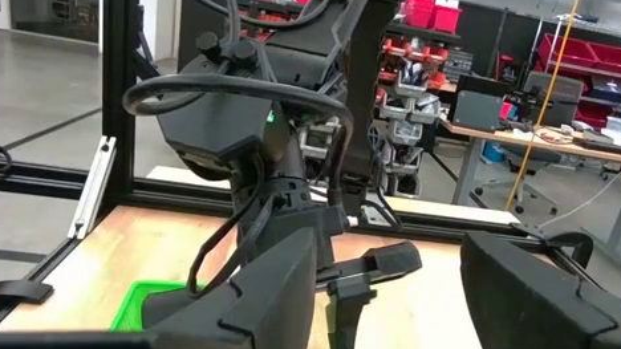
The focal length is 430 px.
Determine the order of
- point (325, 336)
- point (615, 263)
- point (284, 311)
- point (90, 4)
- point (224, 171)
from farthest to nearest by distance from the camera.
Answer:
1. point (90, 4)
2. point (615, 263)
3. point (325, 336)
4. point (224, 171)
5. point (284, 311)

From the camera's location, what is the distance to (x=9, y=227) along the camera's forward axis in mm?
2148

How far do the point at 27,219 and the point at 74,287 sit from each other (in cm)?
208.3

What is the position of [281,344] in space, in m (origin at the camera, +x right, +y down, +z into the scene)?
(-0.005, 0.029, 0.074)

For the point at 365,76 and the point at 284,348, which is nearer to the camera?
the point at 284,348

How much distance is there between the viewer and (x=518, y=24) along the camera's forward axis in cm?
450.4

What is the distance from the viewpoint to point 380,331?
484 mm

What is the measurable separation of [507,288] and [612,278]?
2966mm

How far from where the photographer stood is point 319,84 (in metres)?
0.319

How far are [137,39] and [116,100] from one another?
0.300 ft

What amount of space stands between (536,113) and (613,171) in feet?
8.517

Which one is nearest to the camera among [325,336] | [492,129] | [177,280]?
[325,336]

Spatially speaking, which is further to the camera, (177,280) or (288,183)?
(177,280)

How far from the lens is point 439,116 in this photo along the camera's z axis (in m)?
2.196

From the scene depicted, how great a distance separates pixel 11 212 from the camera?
7.432ft

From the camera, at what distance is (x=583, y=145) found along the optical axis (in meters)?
2.328

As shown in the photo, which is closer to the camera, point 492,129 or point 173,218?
point 173,218

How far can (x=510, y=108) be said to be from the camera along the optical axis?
2.550 metres

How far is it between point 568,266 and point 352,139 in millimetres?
416

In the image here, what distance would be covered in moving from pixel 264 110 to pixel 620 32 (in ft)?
19.022

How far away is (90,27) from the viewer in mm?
5381

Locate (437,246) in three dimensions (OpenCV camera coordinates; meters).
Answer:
(0.212, 0.119, 0.702)

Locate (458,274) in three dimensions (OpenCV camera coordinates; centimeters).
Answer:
(22.0, 14.8, 62.3)
